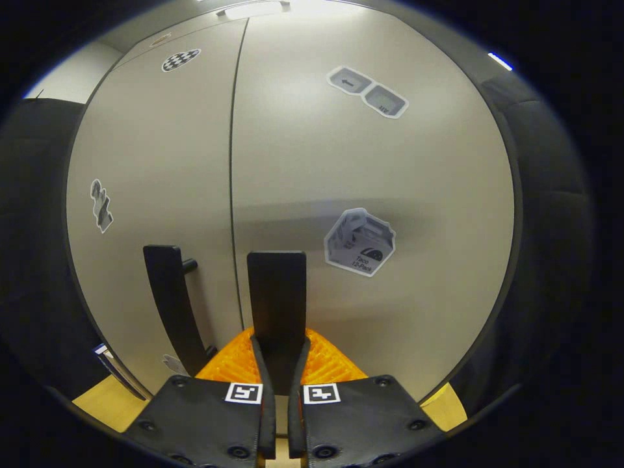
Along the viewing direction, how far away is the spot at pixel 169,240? ~13.8 cm
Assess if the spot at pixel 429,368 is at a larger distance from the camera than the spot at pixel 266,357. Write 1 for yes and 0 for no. 1
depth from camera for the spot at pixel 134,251 ~13.9 cm
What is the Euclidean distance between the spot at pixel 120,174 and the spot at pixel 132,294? ~14.2 cm
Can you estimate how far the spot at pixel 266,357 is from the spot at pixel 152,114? ~25.2 cm
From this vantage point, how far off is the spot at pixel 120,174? ~12.9 cm
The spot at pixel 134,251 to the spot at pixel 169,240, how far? ~5.1 cm
